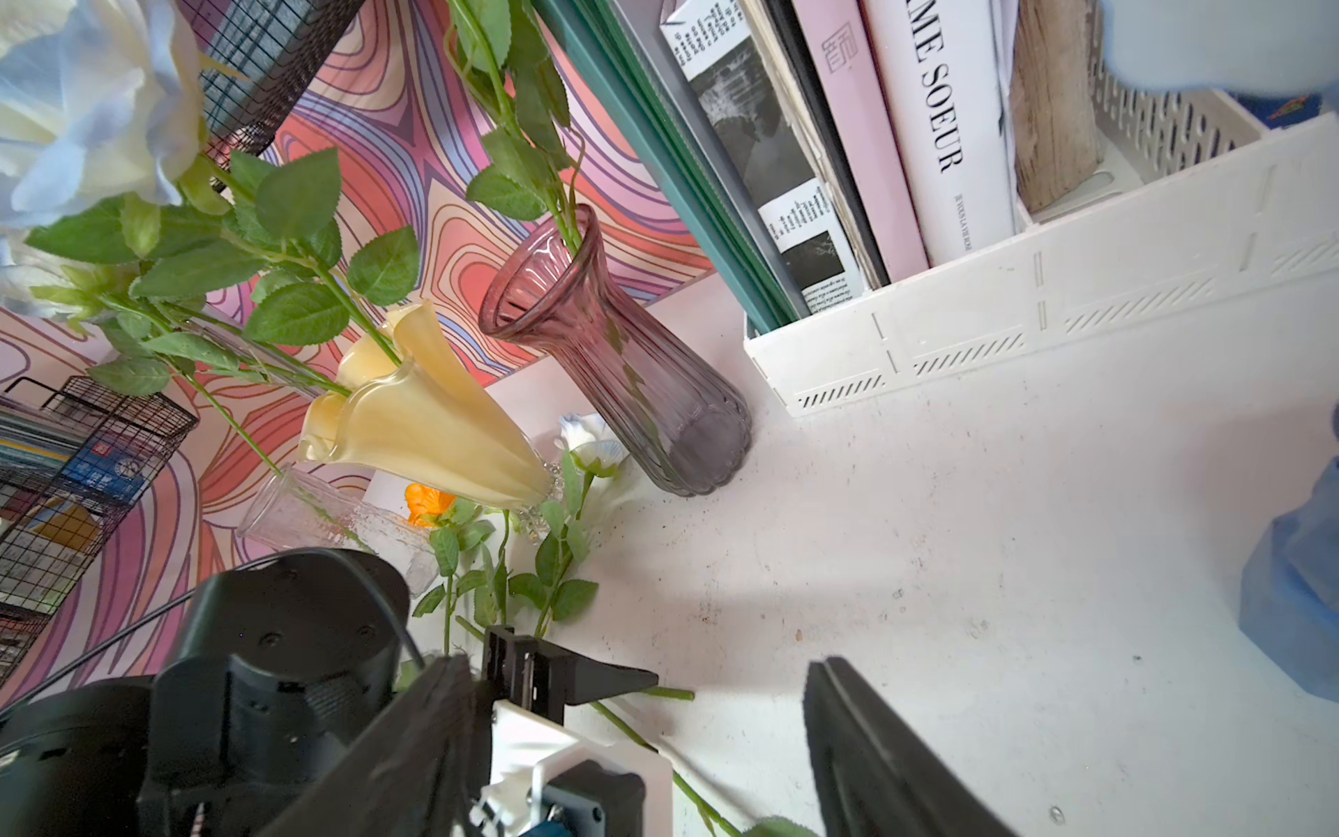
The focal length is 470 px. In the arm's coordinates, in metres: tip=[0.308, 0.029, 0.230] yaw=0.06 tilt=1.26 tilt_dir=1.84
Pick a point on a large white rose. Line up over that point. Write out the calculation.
Large white rose: pixel (100, 62)
Where the gripper would land: (894, 799)
Gap right in the image ≈ -0.090 m
Gap up in the image ≈ 0.130 m
Image right, in the arm's axes = (cos(yaw), sin(yaw)) = (cos(0.06), sin(0.06)) = (0.998, 0.060)
Image up, in the arm's axes = (-sin(yaw), cos(yaw)) = (-0.060, 0.998)
Move = gap right × image right + gap up × image up = -0.090 × (0.998, 0.060) + 0.130 × (-0.060, 0.998) = (-0.098, 0.124) m
Target = tip + move = (0.308, 0.029) + (-0.098, 0.124) = (0.210, 0.153) m
Distance to move = √((-0.098)² + 0.124²) = 0.158 m
Lined up already (within 0.02 m)? 0.158 ≥ 0.02, so no
